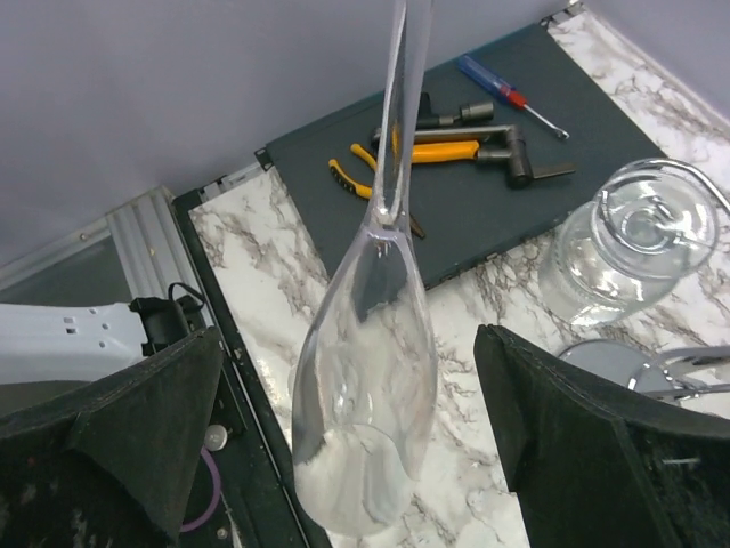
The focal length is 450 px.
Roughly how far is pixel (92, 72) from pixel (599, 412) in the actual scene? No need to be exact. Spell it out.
five hundred ninety-seven millimetres
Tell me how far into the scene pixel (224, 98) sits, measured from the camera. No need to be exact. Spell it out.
five hundred ninety-five millimetres
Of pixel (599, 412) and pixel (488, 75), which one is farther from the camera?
pixel (488, 75)
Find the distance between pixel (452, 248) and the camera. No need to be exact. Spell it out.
five hundred thirty-six millimetres
